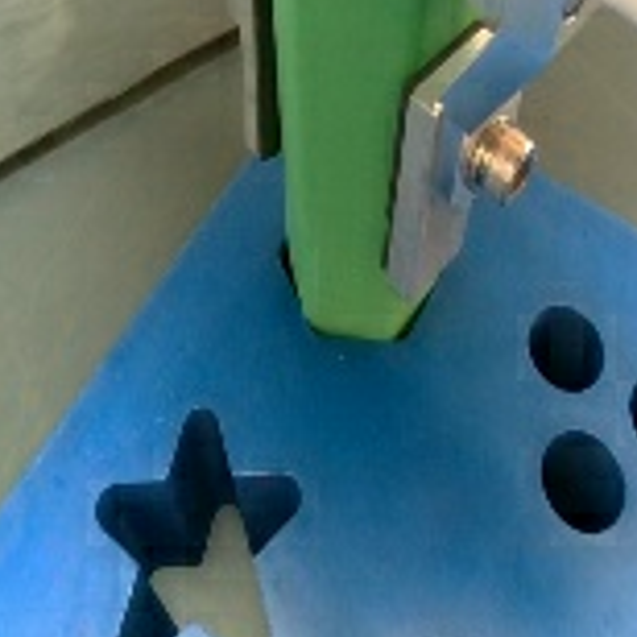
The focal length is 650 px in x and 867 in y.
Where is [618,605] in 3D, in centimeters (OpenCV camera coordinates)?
(6.4, 4.6, 13.9)

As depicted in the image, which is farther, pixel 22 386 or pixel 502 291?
pixel 22 386

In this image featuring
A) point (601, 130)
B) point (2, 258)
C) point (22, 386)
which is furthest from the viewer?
point (601, 130)

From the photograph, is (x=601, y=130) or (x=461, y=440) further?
(x=601, y=130)

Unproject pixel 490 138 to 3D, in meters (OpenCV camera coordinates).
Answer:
(0.029, -0.023, 0.112)

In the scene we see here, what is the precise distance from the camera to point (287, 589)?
0.142 m

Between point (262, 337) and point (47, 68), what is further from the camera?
point (47, 68)

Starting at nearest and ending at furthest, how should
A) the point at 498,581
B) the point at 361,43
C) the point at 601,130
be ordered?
the point at 361,43, the point at 498,581, the point at 601,130

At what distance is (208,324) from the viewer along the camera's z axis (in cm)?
17.0

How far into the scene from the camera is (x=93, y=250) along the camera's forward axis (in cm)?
23.6

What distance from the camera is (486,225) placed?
0.181 metres

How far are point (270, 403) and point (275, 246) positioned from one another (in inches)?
1.42

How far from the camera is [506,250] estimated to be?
0.584 feet

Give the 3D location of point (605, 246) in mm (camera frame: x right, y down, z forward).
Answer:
(78, -15, 178)

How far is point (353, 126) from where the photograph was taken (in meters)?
0.121

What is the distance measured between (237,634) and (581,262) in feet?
0.386

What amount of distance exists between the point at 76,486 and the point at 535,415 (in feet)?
0.365

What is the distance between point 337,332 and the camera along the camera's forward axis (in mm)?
164

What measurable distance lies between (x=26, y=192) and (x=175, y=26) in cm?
7.8

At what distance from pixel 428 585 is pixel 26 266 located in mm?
169

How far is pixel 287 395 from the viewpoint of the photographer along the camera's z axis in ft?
0.528

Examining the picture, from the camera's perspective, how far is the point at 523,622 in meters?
0.138
